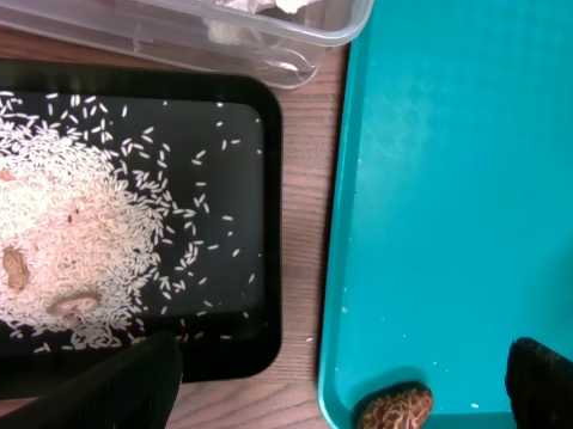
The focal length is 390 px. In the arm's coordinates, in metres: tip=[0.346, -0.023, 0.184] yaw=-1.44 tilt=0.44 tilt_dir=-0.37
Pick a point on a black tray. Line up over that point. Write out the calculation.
Black tray: pixel (7, 373)
Where the gripper would land: (285, 241)
Error right in the picture: about -0.174 m
Error up in the picture: about -0.079 m
Picture right, in the arm's axes = (cos(yaw), sin(yaw)) = (cos(-1.44), sin(-1.44)) = (0.130, -0.991)
Picture up, in the arm's axes = (-sin(yaw), cos(yaw)) = (0.991, 0.130)
Move = error right * picture right + error up * picture up = -0.174 * (0.130, -0.991) + (-0.079) * (0.991, 0.130) = (-0.101, 0.162) m
New position = tip + move = (0.346, -0.023) + (-0.101, 0.162) = (0.245, 0.139) m
Distance to move = sqrt((-0.101)^2 + 0.162^2) = 0.191 m
Lined up already (within 0.02 m)? 0.191 >= 0.02, so no
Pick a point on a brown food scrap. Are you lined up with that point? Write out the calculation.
Brown food scrap: pixel (13, 261)
Where the gripper would land: (285, 241)
Error right in the picture: about -0.167 m
Error up in the picture: about -0.007 m
Picture right, in the arm's axes = (cos(yaw), sin(yaw)) = (cos(-1.44), sin(-1.44)) = (0.130, -0.991)
Picture up, in the arm's axes = (-sin(yaw), cos(yaw)) = (0.991, 0.130)
Move = error right * picture right + error up * picture up = -0.167 * (0.130, -0.991) + (-0.007) * (0.991, 0.130) = (-0.029, 0.165) m
New position = tip + move = (0.346, -0.023) + (-0.029, 0.165) = (0.317, 0.142) m
Distance to move = sqrt((-0.029)^2 + 0.165^2) = 0.168 m
Lined up (within 0.02 m)? 0.168 >= 0.02, so no
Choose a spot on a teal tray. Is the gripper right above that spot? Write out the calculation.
Teal tray: pixel (494, 83)
Where the gripper would land: (285, 241)
Error right in the picture: about 0.160 m
Error up in the picture: about 0.123 m
Picture right, in the arm's axes = (cos(yaw), sin(yaw)) = (cos(-1.44), sin(-1.44)) = (0.130, -0.991)
Picture up, in the arm's axes = (-sin(yaw), cos(yaw)) = (0.991, 0.130)
Move = error right * picture right + error up * picture up = 0.160 * (0.130, -0.991) + 0.123 * (0.991, 0.130) = (0.143, -0.143) m
New position = tip + move = (0.346, -0.023) + (0.143, -0.143) = (0.489, -0.166) m
Distance to move = sqrt(0.143^2 + (-0.143)^2) = 0.202 m
Lined up (within 0.02 m)? 0.202 >= 0.02, so no
